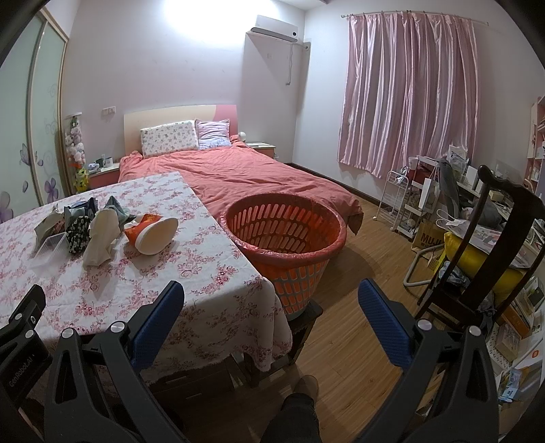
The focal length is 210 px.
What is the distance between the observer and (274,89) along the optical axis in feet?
8.823

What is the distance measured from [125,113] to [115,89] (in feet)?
1.128

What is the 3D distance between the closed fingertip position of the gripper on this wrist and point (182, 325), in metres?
0.178

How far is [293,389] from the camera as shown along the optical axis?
2.224 ft

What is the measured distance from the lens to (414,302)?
1061 mm

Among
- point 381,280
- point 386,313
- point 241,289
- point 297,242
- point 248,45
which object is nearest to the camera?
point 386,313

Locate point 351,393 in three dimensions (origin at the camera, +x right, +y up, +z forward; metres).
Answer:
(0.343, -0.741, 0.633)

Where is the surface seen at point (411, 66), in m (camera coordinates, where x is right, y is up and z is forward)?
(1.479, 1.646, 1.388)

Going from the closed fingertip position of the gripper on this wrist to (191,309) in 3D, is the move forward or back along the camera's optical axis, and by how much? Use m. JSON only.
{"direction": "forward", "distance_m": 0.105}

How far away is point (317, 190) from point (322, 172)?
1.886 m

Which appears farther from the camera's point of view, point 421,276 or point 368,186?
point 368,186

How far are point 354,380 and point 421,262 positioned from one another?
3.934ft

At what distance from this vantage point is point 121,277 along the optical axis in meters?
0.252

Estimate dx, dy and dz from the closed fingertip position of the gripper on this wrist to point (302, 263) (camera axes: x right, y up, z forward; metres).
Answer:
(0.049, -0.033, 0.215)

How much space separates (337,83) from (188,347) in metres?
3.154

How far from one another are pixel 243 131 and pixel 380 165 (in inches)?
73.47

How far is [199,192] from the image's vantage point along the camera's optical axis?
3.785 feet

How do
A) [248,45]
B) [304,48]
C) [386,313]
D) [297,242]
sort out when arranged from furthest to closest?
[304,48] > [248,45] > [297,242] > [386,313]

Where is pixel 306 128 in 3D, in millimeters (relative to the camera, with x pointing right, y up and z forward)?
(536, 1464, 3045)

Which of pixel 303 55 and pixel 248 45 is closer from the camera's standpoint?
pixel 248 45

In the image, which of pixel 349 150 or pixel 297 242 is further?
pixel 349 150

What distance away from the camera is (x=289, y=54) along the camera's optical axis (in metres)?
2.510

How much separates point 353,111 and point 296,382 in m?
2.757

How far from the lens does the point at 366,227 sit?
1.876 metres

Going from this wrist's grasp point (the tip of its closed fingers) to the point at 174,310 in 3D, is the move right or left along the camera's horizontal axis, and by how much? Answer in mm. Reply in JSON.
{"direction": "left", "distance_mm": 52}

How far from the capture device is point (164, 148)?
1.986 metres

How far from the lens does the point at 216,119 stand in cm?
237.2
